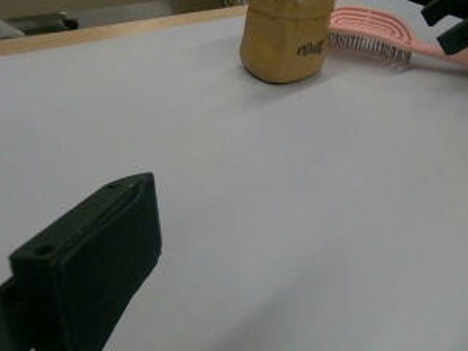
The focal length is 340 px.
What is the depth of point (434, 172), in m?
0.239
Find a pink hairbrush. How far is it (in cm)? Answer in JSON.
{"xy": [368, 33], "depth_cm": 35.9}
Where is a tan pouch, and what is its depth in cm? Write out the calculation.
Pixel: (284, 47)
Opposite edges: (245, 24), (327, 35)
Size in pixels = sqrt((327 - 245)^2 + (35 - 24)^2) = 83 px
True size: about 7.4 cm
Distance = focal length * true size / size in pixels = 340 * 7.4 / 83 = 30.3 cm
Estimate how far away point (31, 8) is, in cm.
113.9
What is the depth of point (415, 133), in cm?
27.7
